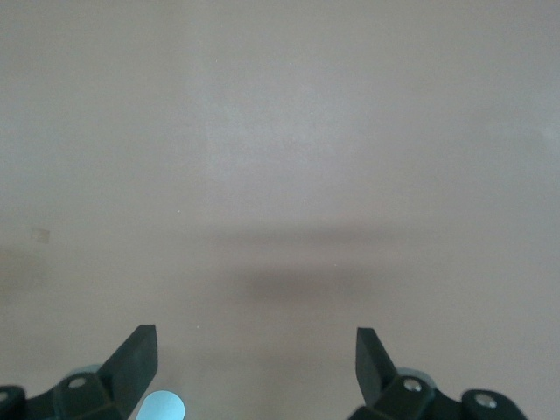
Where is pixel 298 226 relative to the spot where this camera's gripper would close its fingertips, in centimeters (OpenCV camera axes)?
(3.8, -3.6, 39.2)

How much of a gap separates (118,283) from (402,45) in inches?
23.59

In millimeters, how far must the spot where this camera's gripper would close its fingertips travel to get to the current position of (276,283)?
407

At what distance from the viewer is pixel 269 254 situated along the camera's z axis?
561 millimetres

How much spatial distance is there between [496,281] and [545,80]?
0.331 meters

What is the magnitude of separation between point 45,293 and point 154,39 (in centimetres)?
45.7

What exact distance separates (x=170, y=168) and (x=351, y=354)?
437 mm

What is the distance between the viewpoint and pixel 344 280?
565 millimetres

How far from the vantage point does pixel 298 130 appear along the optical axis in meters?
0.538

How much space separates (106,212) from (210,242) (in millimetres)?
178

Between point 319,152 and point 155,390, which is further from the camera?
point 155,390

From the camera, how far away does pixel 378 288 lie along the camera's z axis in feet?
1.858

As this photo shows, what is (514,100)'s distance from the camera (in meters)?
0.532

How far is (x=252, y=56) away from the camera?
526mm

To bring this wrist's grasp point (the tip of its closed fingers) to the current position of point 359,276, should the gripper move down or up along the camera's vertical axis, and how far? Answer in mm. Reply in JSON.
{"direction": "down", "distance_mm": 48}

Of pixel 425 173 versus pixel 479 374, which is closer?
pixel 425 173

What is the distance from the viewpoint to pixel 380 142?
540mm

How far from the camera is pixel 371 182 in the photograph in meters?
0.547

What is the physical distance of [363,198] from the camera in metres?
0.550

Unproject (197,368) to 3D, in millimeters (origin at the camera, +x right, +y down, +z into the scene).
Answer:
(-147, 273, 584)

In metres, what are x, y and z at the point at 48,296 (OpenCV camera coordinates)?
(-0.397, 0.144, 0.570)

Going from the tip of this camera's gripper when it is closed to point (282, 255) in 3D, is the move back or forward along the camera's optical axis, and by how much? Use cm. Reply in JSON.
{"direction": "forward", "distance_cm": 39.7}

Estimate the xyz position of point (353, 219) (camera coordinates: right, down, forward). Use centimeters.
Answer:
(11.6, 1.3, 55.4)

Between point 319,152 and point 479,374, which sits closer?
point 319,152

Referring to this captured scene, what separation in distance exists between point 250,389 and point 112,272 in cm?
31.2
